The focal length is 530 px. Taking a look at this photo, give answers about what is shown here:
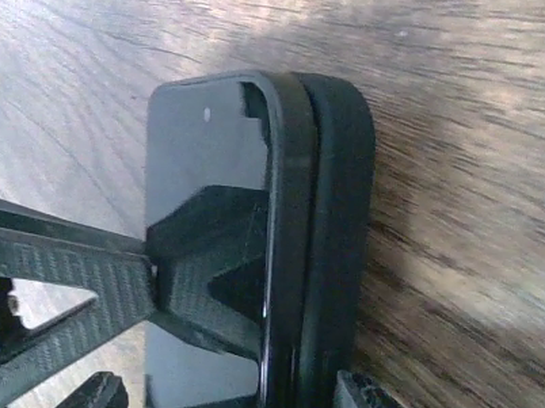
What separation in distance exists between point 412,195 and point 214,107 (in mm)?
43

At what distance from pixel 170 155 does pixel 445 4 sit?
0.068m

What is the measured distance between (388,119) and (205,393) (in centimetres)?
6.9

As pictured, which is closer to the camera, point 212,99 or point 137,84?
point 212,99

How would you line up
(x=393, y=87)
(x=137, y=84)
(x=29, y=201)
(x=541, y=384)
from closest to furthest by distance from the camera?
(x=541, y=384) → (x=393, y=87) → (x=137, y=84) → (x=29, y=201)

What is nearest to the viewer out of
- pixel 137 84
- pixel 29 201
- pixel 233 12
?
pixel 233 12

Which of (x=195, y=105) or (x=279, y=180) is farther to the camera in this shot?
(x=195, y=105)

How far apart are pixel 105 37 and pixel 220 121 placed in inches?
5.03

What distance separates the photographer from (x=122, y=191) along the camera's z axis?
0.196 metres

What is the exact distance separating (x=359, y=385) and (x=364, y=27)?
2.77 inches

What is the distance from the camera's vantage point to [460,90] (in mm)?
96

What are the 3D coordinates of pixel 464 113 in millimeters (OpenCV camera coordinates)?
(33, -16, 95)

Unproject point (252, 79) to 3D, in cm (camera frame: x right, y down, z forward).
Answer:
(-0.4, -2.3, 9.7)

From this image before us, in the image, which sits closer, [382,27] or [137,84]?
[382,27]

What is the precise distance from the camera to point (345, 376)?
9.1 centimetres

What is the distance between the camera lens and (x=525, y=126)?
8.7 centimetres

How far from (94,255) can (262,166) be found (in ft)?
0.200

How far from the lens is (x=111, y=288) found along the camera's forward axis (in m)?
0.133

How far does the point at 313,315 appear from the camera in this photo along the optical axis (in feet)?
0.305

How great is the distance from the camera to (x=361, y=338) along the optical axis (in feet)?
0.364

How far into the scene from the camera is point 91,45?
0.724 feet

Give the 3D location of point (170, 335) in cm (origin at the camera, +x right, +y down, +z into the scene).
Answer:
(-2.6, 3.3, 12.9)

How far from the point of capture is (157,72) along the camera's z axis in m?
0.177
